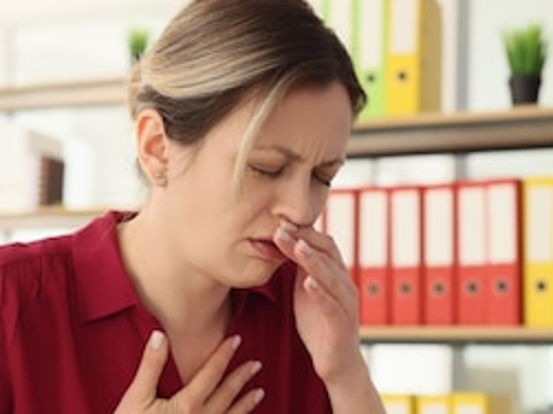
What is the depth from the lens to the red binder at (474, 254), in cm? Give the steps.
Edges: (472, 182), (471, 325)
Actual span across the view: about 32.1 cm
Span in the image = sqrt((472 - 471)^2 + (325 - 182)^2) = 143 px
Focal length: about 1300 px
Depth = focal length * actual span / span in the image = 1300 * 32.1 / 143 = 291.8 cm
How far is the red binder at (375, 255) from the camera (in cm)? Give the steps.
Edges: (373, 186), (372, 325)
Actual span across the view: about 32.0 cm
Span in the image = sqrt((373 - 372)^2 + (325 - 186)^2) = 139 px
Depth = focal length * actual span / span in the image = 1300 * 32.0 / 139 = 299.3 cm
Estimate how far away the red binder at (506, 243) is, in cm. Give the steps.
Edges: (503, 179), (503, 325)
Actual span across the view: about 32.2 cm
Span in the image = 325 - 179 = 146 px
Depth = focal length * actual span / span in the image = 1300 * 32.2 / 146 = 286.7 cm
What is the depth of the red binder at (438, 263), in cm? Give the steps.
Edges: (438, 185), (439, 325)
Actual span across the view: about 31.8 cm
Span in the image = sqrt((439 - 438)^2 + (325 - 185)^2) = 140 px
Depth = focal length * actual span / span in the image = 1300 * 31.8 / 140 = 295.3 cm
